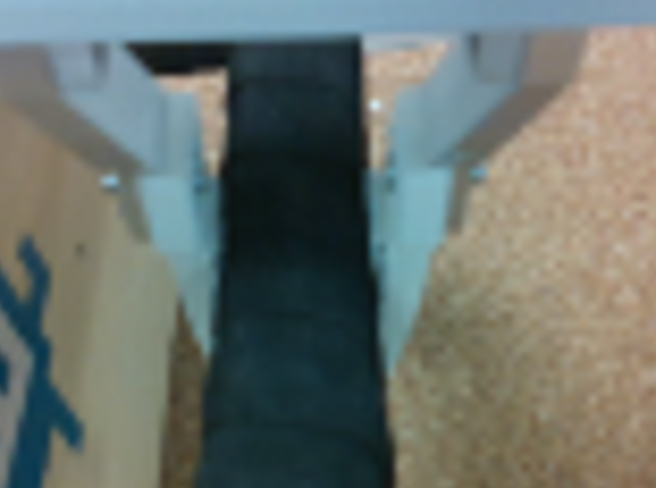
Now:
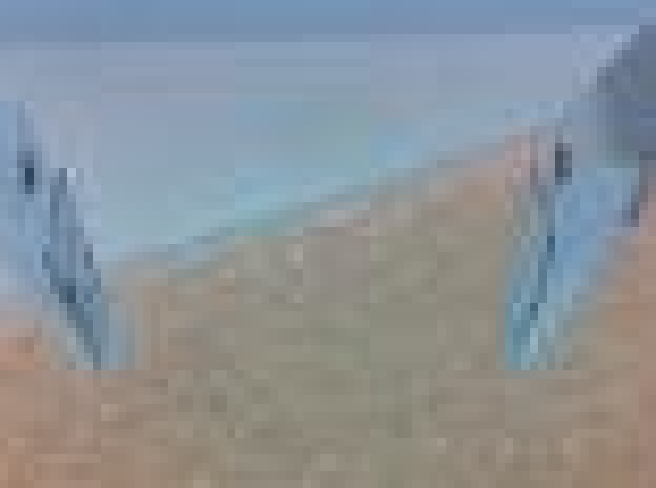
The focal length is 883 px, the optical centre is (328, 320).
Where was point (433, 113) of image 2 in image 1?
out of view
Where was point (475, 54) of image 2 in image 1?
out of view
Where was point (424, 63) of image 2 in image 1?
out of view
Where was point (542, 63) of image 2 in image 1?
out of view
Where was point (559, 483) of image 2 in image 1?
[604, 473]
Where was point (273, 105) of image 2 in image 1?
out of view
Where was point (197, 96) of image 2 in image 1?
out of view
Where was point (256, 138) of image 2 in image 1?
out of view
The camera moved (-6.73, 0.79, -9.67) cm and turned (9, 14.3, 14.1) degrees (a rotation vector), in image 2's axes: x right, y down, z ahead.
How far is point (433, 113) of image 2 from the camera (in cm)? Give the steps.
Same point in image 1: out of view, so can't triangulate
Estimated depth: about 50.9 cm
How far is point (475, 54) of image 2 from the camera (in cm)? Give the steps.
Same point in image 1: out of view, so can't triangulate
Estimated depth: about 49.4 cm
